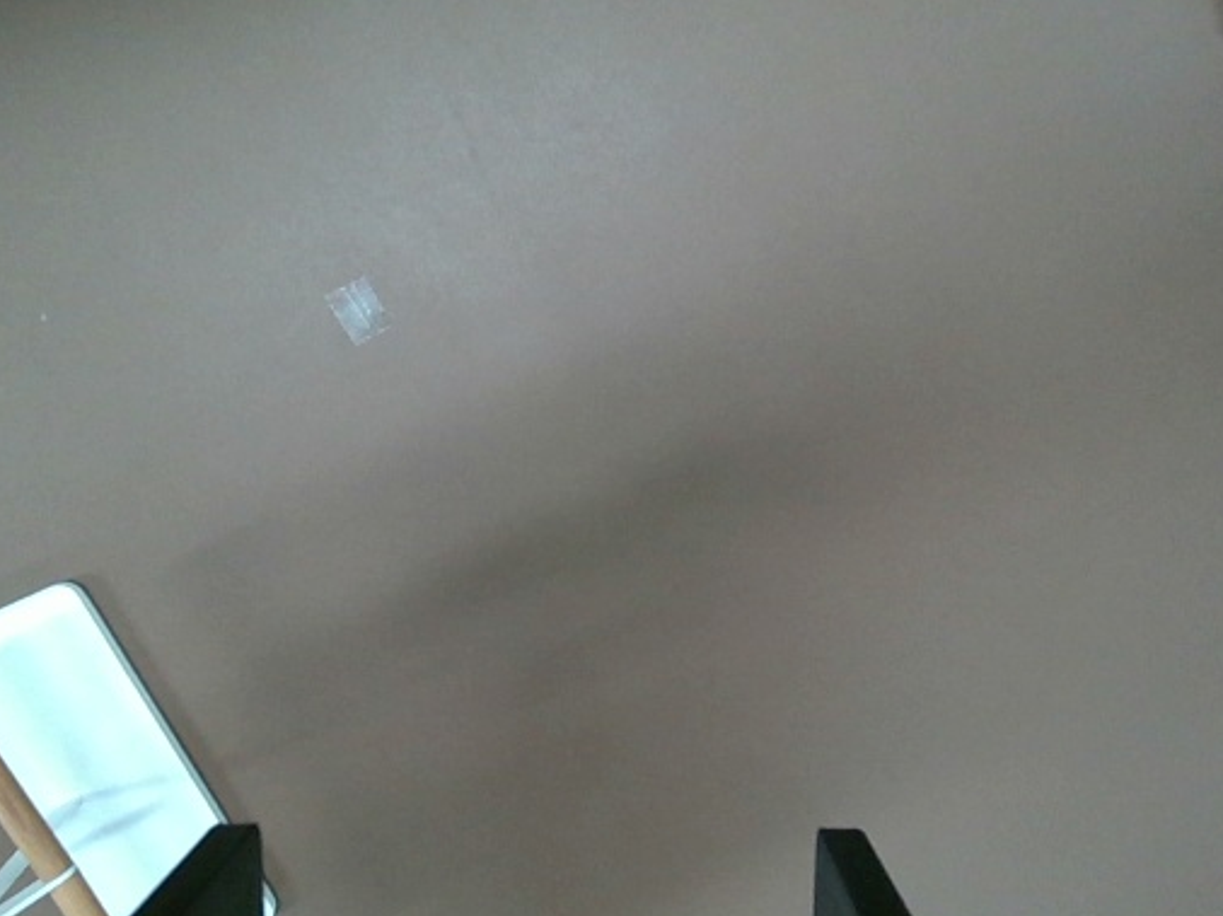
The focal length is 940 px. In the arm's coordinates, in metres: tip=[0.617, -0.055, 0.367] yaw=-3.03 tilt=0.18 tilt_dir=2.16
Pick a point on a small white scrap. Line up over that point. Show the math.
Small white scrap: at (356, 305)
Spot straight below the gripper: (526, 438)
Error right in the image ≈ -0.089 m
Error up in the image ≈ 0.076 m
Image right, in the arm's axes = (cos(yaw), sin(yaw)) = (cos(-3.03), sin(-3.03)) = (-0.994, -0.111)
Image up, in the arm's axes = (-sin(yaw), cos(yaw)) = (0.111, -0.994)
Move = error right · image right + error up · image up = -0.089 · (-0.994, -0.111) + 0.076 · (0.111, -0.994) = (0.097, -0.066) m
Goal = tip + move = (0.617, -0.055) + (0.097, -0.066) = (0.714, -0.121) m
Distance to move = √(0.097² + (-0.066)²) = 0.117 m
Lined up before the move (within 0.02 m)? 0.117 ≥ 0.02, so no
